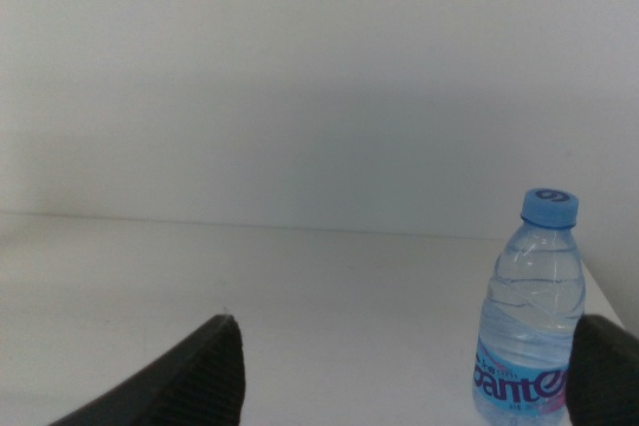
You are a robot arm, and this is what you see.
Which side of the blue cap near [550, 205] do I nudge, left or right, so it ends up farther from the middle of the image? -> left
Would a gripper starting at the right edge of the image have less or more risk of hitting the blue cap near [550, 205] than one at the left edge? -> more
Is the bottle near [533, 309] closer to the left or right edge of the photo? -> right
